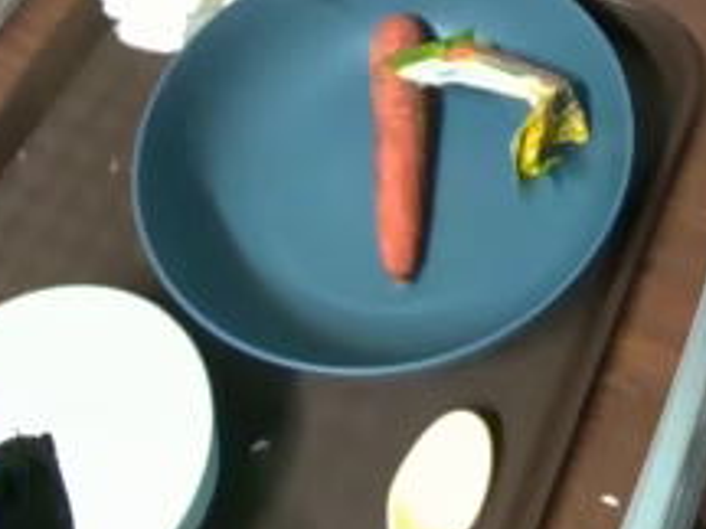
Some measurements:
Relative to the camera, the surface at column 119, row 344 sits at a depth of 438 mm.
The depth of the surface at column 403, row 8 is 490 mm.
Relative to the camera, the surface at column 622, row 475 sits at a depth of 401 mm.
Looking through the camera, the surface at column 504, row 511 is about 403 mm away.
